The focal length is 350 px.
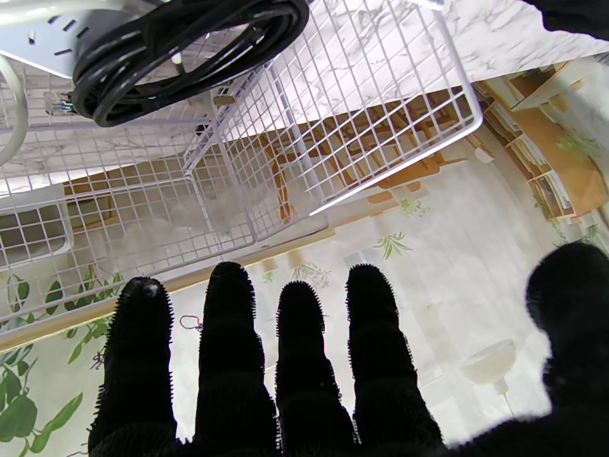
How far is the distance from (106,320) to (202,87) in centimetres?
55.5

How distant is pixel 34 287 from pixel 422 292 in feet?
2.477

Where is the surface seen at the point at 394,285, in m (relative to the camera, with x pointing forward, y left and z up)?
(0.728, -0.192, -0.122)

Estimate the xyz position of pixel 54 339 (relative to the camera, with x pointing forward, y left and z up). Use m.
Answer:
(0.626, 0.447, -0.200)

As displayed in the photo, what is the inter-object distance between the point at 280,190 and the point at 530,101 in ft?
2.872

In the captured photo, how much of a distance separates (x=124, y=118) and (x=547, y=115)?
1.236 meters

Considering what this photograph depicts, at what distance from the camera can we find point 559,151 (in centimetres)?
96.4

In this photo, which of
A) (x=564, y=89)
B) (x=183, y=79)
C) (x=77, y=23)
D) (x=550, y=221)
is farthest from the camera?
(x=564, y=89)

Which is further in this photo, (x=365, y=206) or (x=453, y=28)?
(x=365, y=206)

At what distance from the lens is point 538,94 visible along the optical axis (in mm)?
1077

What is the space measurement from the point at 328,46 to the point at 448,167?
24.37 inches

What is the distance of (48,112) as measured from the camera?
1.001ft

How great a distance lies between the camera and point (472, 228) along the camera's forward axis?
81.2 cm

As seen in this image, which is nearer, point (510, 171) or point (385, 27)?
point (385, 27)

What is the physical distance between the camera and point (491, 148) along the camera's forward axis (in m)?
0.929

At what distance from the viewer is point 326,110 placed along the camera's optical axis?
1.715ft

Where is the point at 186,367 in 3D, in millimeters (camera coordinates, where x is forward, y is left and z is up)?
(633, 215, -252)

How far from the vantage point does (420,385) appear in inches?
26.43

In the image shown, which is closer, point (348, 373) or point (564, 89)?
point (348, 373)

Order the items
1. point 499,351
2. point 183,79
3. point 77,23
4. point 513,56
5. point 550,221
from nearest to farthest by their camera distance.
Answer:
1. point 77,23
2. point 183,79
3. point 513,56
4. point 499,351
5. point 550,221

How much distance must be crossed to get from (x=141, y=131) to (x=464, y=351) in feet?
2.306

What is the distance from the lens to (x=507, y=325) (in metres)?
0.742

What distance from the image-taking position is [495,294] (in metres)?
0.762
